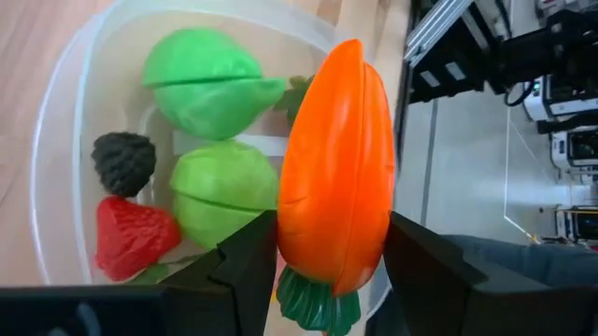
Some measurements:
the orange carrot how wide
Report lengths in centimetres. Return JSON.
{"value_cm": 3.4}
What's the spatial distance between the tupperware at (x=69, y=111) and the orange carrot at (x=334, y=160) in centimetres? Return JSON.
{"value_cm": 13.1}
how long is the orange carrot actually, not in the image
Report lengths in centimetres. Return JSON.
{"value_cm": 7.7}
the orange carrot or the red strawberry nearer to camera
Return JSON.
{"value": "orange carrot"}
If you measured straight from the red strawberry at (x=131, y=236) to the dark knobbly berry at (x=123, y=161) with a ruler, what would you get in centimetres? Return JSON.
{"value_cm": 3.0}
